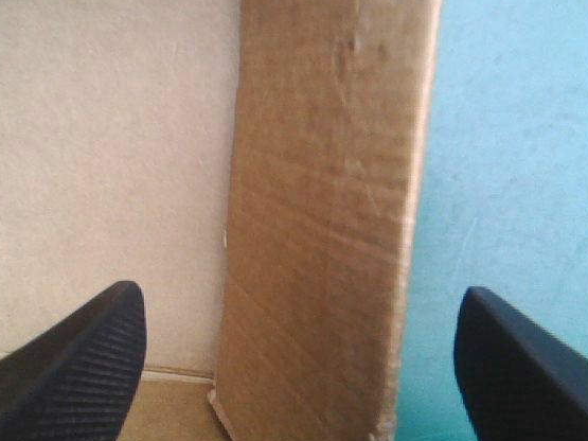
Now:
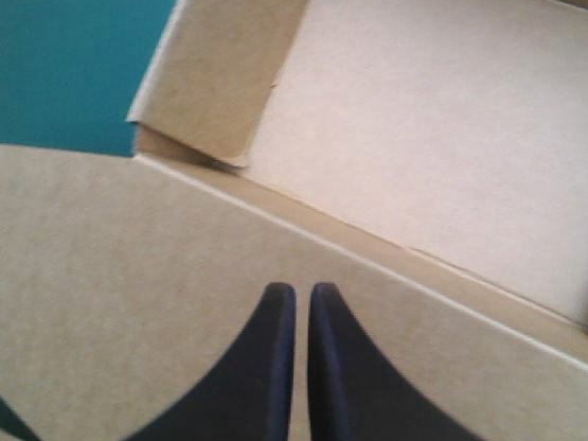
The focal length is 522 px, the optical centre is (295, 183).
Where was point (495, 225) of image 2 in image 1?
out of view
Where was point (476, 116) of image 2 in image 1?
out of view
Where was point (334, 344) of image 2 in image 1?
on the gripper
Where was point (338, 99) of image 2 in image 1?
out of view
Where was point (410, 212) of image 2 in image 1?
out of view
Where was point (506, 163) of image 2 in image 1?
out of view
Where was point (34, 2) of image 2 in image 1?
out of view
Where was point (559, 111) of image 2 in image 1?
out of view
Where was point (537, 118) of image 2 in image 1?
out of view
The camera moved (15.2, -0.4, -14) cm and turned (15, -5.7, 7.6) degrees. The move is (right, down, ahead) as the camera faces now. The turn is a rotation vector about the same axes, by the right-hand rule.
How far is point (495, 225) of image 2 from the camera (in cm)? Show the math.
Match in image 1: out of view, so can't triangulate
Estimated depth ≈ 30.9 cm
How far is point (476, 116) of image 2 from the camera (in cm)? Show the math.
Match in image 1: out of view, so can't triangulate
Estimated depth ≈ 32.0 cm
